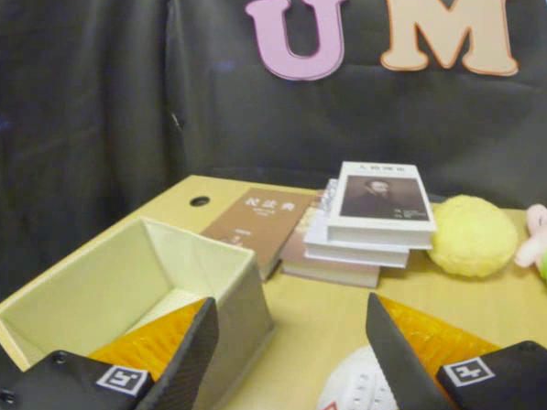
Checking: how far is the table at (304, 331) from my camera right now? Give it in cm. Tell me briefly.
The camera is separated from the table at (304, 331) by 39.7 cm.

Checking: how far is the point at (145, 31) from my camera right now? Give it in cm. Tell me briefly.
The camera is separated from the point at (145, 31) by 82.2 cm.

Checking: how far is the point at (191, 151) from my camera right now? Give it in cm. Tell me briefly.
The camera is separated from the point at (191, 151) by 112.5 cm.

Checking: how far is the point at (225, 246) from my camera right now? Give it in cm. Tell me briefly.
The camera is separated from the point at (225, 246) by 32.8 cm.

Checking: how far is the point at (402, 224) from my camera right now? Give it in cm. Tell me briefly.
The camera is separated from the point at (402, 224) by 42.6 cm.

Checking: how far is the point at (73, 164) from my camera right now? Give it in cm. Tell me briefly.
The camera is separated from the point at (73, 164) by 76.3 cm.

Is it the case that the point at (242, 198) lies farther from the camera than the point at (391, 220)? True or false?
True

